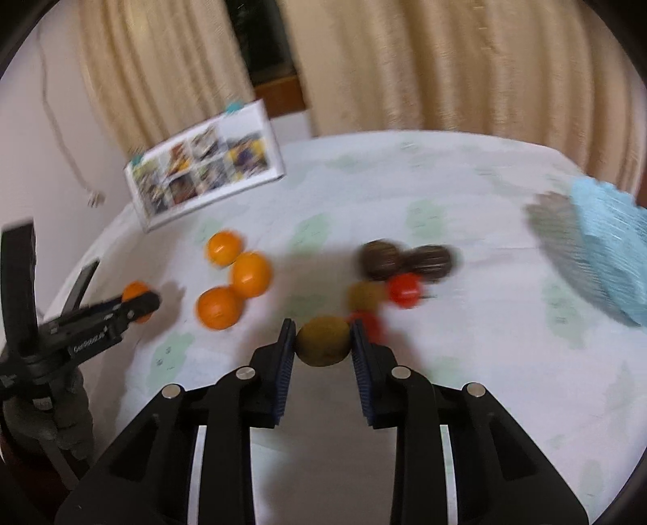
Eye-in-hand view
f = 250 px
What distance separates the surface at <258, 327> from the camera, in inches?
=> 7.5in.
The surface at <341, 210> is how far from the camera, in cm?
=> 28.4cm.
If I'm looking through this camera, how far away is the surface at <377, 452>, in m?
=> 0.108m.
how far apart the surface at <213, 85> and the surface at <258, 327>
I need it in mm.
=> 677mm.
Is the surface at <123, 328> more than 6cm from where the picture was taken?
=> Yes.
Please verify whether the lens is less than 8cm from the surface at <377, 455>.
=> No.
